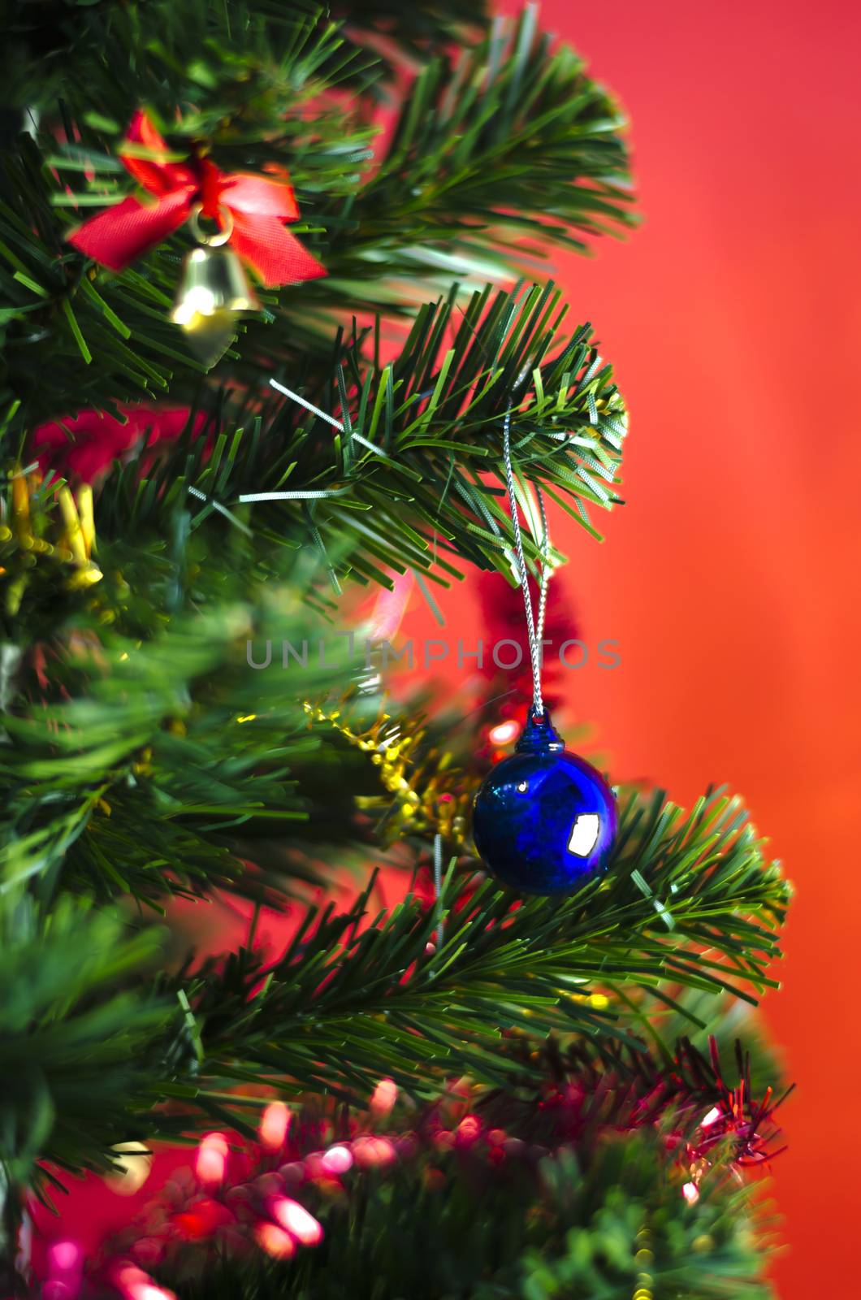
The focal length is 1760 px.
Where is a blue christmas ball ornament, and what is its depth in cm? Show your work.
Pixel: (544, 816)
Endpoints: (534, 708), (547, 894)
Size in the image = √((547 − 534)² + (894 − 708)²) = 186 px
Actual size ≈ 4.1 cm
Depth = focal length × actual size / size in the image = 1760 × 4.1 / 186 = 38.8 cm
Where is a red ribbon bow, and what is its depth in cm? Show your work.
Pixel: (181, 203)
Endpoints: (84, 221), (319, 263)
Size in the image = √((319 − 84)² + (263 − 221)²) = 239 px
Actual size ≈ 4.5 cm
Depth = focal length × actual size / size in the image = 1760 × 4.5 / 239 = 33.1 cm
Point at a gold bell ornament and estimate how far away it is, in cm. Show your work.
Pixel: (212, 292)
Endpoints: (208, 368), (222, 208)
Size in the image = √((222 − 208)² + (368 − 208)²) = 161 px
Actual size ≈ 3.1 cm
Depth = focal length × actual size / size in the image = 1760 × 3.1 / 161 = 33.9 cm
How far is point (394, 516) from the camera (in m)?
0.386
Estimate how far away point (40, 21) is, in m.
0.393
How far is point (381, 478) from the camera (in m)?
0.384
